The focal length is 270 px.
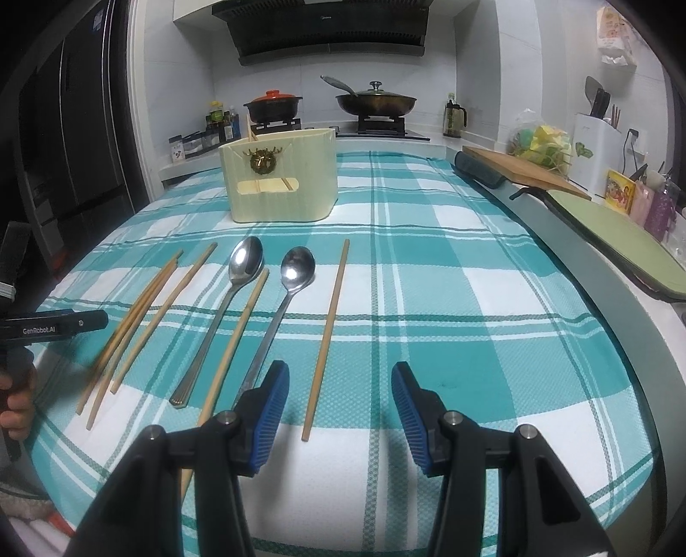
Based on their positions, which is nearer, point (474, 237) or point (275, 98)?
point (474, 237)

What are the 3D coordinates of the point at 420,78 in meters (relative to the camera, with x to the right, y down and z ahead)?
(0.385, -1.001, 0.988)

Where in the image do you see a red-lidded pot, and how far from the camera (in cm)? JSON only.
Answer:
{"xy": [272, 105], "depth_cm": 84.6}

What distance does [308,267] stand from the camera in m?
0.246

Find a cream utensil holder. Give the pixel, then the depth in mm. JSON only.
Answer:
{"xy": [281, 176], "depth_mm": 330}

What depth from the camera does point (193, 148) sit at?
33.13 inches

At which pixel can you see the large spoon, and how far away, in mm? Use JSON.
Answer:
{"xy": [247, 261], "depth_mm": 260}

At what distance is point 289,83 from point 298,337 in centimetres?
136.0

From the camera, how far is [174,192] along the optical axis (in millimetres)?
625

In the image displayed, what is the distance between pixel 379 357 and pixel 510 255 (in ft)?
0.770

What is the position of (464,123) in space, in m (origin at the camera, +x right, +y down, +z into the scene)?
(0.554, -0.719, 0.965)

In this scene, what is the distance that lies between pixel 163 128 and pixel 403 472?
1.194 meters

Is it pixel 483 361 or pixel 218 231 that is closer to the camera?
pixel 483 361

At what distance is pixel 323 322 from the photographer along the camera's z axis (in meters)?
0.209

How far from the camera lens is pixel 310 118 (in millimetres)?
1164

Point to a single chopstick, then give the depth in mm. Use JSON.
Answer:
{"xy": [328, 334], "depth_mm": 198}

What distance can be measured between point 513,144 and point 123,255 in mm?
1101

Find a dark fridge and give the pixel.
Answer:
(73, 150)

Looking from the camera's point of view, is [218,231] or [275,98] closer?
[218,231]

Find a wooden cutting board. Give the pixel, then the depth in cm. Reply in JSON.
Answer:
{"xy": [519, 171], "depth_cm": 37.4}

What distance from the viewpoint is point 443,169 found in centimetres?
66.3

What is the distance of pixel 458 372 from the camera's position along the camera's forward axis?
0.163 meters

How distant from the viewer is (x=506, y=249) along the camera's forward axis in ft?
0.983
